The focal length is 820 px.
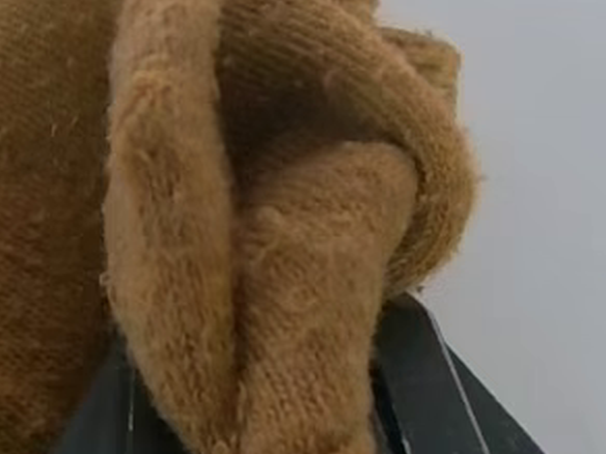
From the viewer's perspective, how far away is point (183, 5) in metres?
0.07

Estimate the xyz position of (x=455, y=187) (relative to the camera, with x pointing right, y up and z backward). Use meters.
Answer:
(0.014, 0.004, -0.080)

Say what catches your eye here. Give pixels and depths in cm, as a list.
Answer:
- mustard-yellow sock (144, 268): 6.3 cm

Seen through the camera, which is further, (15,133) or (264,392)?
(15,133)

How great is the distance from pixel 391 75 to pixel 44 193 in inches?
1.59

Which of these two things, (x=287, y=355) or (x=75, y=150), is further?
(x=75, y=150)

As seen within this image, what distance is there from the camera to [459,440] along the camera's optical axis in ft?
0.22

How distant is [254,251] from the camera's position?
0.07m

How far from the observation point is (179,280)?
0.204 feet

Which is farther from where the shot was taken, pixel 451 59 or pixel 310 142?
pixel 451 59

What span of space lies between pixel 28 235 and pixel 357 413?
0.04 m

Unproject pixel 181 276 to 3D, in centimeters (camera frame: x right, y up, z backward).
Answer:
(-0.9, -0.4, -6.2)

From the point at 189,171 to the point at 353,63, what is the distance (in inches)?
0.85

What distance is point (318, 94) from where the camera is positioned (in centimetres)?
7.8

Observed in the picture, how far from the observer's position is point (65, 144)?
91 millimetres

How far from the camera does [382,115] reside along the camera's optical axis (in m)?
0.08

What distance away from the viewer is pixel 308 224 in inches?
2.69
